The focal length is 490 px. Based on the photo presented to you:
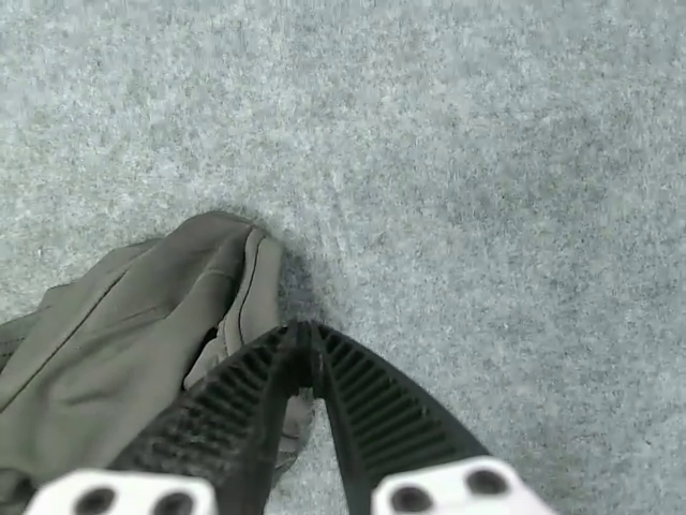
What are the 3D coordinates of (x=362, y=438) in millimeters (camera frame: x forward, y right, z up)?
(91, 5, -35)

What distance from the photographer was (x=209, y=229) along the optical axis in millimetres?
229

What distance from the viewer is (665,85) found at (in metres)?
0.251

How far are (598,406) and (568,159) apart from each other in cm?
12.5

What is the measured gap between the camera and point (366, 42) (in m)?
0.260

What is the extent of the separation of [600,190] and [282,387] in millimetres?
210

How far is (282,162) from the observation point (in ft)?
0.847

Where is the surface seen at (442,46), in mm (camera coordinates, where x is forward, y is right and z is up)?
(258, 56, 107)

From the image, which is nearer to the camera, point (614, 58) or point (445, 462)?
point (445, 462)

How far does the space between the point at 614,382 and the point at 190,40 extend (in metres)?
0.283

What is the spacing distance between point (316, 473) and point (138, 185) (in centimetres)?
17.7

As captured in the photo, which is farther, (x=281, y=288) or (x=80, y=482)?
(x=281, y=288)

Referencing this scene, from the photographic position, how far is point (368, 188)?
254 mm

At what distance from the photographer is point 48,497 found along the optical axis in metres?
0.073

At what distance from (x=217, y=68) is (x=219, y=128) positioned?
33 millimetres

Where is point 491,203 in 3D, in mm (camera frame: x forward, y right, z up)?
(251, 80, 24)

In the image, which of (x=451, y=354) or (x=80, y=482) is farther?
(x=451, y=354)

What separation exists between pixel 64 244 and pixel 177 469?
0.716 ft

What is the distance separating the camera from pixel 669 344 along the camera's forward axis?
0.244 meters

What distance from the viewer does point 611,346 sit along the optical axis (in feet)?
0.804

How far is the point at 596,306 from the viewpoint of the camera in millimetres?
247
